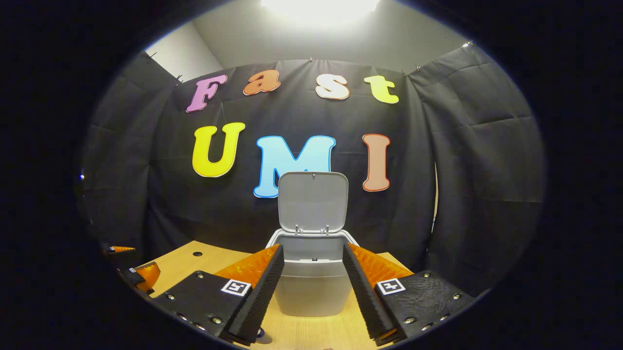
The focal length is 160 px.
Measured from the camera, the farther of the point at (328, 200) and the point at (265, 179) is the point at (265, 179).
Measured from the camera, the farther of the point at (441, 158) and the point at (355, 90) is the point at (355, 90).
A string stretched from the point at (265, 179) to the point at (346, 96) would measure 62 centimeters.
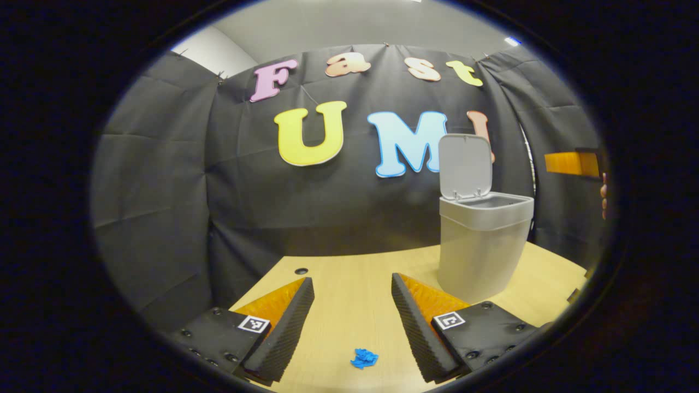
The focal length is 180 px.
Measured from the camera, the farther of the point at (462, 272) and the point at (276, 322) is the point at (462, 272).
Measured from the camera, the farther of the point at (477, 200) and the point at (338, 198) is the point at (338, 198).
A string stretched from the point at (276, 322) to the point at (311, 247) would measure 77 centimeters.
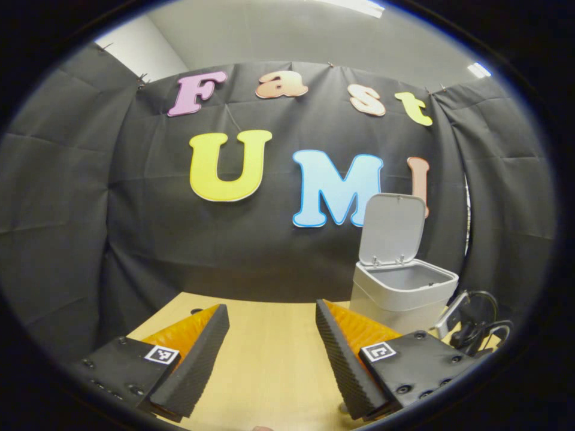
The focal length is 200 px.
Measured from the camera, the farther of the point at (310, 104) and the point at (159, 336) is the point at (310, 104).
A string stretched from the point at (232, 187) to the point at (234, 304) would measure 56 centimeters.
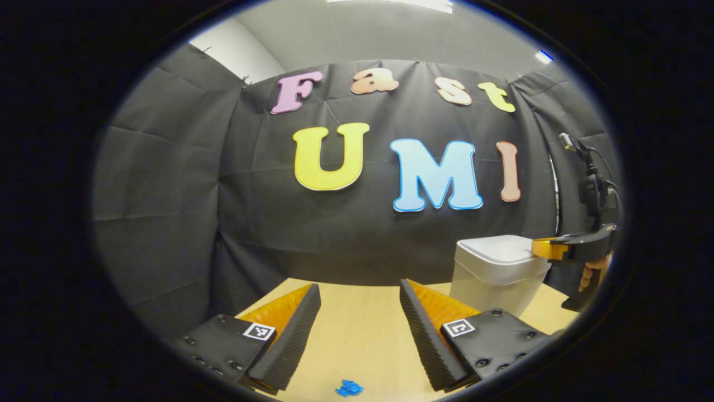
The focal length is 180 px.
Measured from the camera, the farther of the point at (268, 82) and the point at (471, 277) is the point at (268, 82).
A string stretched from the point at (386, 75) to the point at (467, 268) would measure 109 centimeters.
